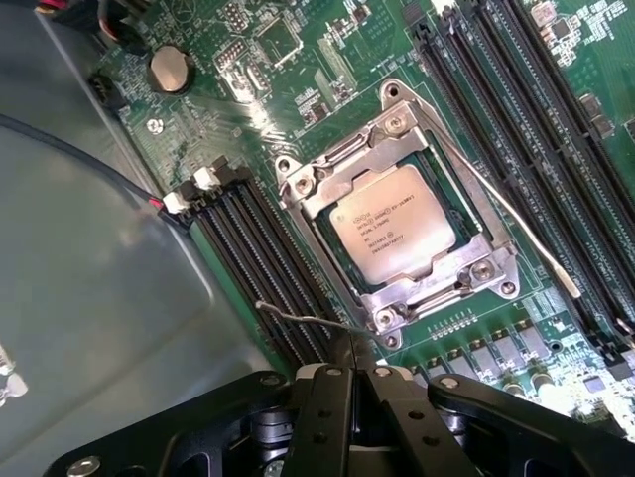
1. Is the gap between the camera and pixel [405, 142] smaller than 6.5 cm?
no
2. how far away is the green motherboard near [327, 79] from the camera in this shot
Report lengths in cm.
Roughly 16.7 cm.
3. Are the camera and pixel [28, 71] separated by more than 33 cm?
no
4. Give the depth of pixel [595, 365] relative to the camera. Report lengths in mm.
Around 162 mm.
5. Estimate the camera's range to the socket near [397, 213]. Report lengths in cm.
Estimated at 16.4 cm.
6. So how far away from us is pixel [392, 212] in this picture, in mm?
I'd estimate 164 mm.
